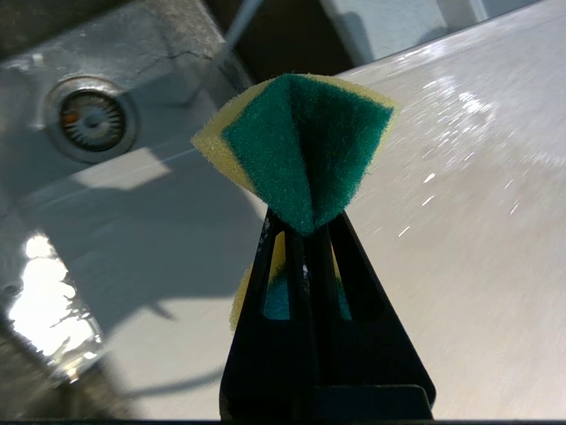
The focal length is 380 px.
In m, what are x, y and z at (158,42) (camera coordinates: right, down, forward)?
(-0.186, -0.254, 0.569)

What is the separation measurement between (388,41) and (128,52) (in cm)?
36.4

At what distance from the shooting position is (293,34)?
513 millimetres

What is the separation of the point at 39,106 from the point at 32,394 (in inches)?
14.13

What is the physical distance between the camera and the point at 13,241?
467mm

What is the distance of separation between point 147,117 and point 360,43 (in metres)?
0.315

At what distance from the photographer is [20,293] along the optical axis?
1.522 feet

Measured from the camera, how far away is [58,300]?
0.481m

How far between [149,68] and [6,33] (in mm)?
181

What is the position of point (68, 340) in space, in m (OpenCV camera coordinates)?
(-0.277, 0.165, 0.480)

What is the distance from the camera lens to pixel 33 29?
455 millimetres

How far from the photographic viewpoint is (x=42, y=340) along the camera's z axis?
46.7cm

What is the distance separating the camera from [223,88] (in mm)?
616

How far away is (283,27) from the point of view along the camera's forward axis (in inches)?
20.39

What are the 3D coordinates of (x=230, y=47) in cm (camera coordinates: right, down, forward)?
(-8.2, -25.9, 60.3)

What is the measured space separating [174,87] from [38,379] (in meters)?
0.435

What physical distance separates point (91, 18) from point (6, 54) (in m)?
0.119

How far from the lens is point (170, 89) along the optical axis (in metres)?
0.578
